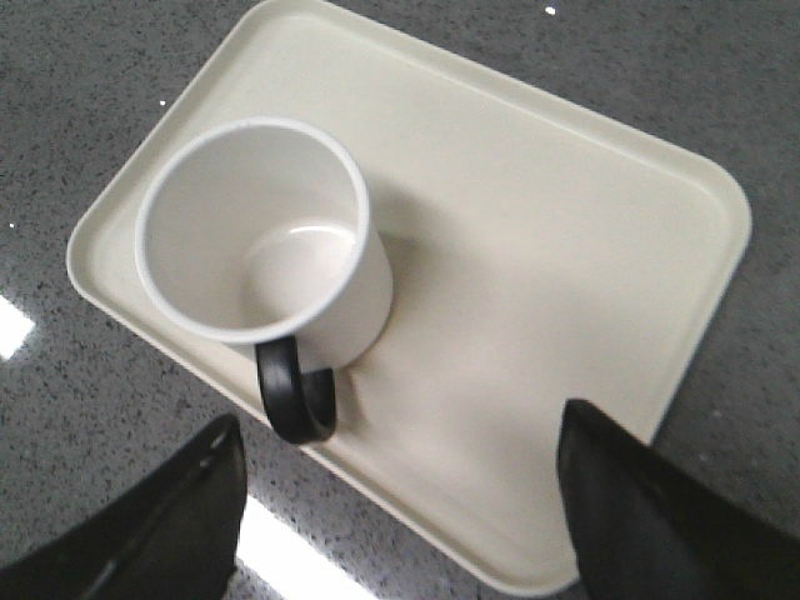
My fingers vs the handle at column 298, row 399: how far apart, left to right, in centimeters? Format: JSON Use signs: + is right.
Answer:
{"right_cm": -3.8}
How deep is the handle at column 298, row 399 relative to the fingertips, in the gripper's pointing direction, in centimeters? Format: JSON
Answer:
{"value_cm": 9.7}
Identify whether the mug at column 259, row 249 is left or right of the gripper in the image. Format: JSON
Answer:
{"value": "left"}
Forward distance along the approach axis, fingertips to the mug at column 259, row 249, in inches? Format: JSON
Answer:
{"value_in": 7.6}
